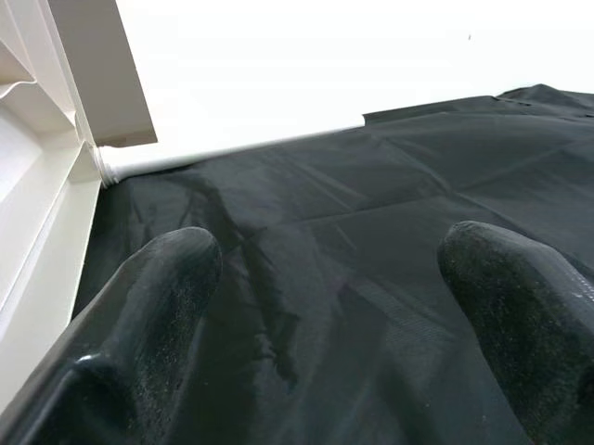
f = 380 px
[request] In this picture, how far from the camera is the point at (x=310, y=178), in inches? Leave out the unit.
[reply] 16.9
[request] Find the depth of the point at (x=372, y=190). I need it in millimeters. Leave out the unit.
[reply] 392
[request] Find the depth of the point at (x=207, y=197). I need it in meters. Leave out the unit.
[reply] 0.407
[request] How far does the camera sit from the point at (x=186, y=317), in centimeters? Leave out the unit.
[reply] 7.8
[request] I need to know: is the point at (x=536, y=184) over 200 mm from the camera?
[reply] Yep.
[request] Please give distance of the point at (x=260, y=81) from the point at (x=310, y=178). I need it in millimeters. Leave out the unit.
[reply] 191
